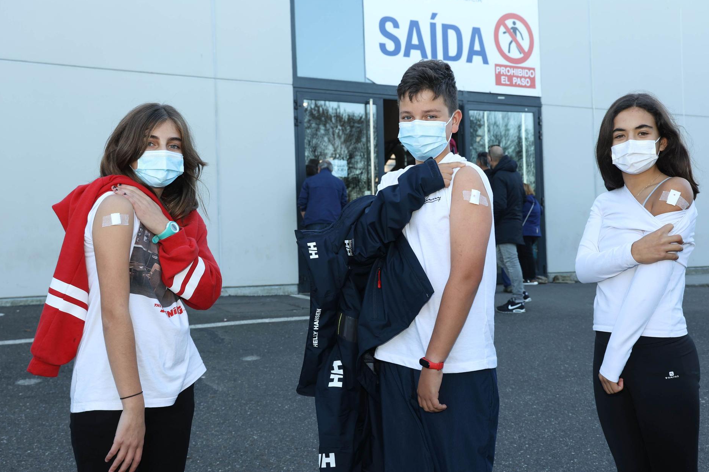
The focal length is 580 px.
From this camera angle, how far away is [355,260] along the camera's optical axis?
195 cm

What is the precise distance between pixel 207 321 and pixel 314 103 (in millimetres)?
4225

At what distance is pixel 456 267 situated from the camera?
1.79 metres

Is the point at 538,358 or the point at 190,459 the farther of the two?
the point at 538,358

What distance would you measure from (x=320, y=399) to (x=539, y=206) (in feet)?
30.5

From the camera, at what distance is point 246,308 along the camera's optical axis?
7605 mm

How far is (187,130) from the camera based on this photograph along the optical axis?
6.68ft

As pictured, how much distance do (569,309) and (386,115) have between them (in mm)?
6635

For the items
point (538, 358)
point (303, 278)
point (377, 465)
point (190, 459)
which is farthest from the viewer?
point (303, 278)

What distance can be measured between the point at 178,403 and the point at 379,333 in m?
0.67

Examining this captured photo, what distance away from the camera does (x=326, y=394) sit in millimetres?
1923

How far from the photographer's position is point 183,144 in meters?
2.00

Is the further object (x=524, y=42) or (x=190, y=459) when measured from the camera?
(x=524, y=42)

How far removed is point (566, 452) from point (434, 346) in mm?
2027

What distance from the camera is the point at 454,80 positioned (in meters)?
2.08

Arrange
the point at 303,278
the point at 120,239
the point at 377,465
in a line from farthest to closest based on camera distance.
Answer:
the point at 303,278 > the point at 377,465 > the point at 120,239

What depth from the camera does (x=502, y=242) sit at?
24.8 feet

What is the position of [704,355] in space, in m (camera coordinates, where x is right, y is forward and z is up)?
(3.24, 5.31, -1.11)

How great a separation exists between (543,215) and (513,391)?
23.6ft

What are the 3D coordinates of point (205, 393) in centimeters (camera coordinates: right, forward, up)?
(-108, 423, -115)

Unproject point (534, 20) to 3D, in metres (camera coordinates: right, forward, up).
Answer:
(3.41, 10.85, 4.08)

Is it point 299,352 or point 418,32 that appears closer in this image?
point 299,352

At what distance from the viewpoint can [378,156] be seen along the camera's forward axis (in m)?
9.73
